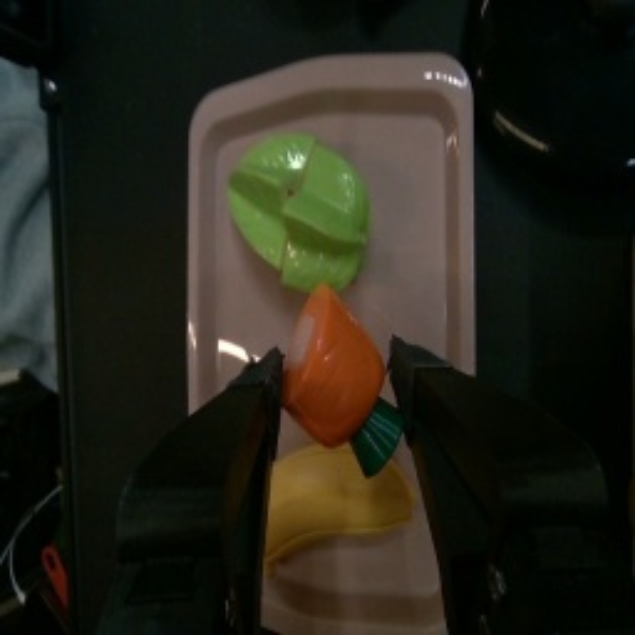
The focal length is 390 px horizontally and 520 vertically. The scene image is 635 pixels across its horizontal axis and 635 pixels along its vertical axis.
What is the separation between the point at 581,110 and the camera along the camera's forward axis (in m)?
0.16

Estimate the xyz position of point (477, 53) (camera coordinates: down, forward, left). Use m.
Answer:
(-0.089, 0.175, -0.072)

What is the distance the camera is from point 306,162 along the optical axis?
0.17 metres

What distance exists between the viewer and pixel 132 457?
244 millimetres

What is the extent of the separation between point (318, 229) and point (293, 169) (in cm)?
2.5

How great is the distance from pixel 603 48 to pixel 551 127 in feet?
0.09

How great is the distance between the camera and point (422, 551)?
190 millimetres

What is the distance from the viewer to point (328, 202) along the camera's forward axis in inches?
6.64

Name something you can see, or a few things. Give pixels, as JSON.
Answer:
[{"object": "pink tray", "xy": [435, 150]}]

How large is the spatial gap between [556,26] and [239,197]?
0.15m

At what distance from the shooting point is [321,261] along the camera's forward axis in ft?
0.57

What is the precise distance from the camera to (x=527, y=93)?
164 mm

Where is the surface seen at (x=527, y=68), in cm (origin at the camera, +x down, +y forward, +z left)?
(-7.9, 16.4, -8.8)

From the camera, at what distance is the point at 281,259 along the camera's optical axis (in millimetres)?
177
